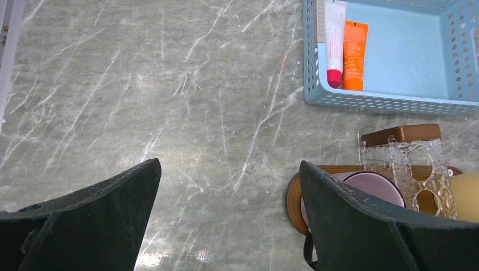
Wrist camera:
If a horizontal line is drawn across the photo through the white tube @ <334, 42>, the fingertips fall below it.
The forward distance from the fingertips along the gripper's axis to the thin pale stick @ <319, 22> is 9.9 inches.
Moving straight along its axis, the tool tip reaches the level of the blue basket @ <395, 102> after 6.6 inches.
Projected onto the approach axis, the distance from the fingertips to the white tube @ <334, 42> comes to 10.8 inches.
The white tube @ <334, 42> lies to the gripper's right.
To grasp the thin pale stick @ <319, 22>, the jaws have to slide right.
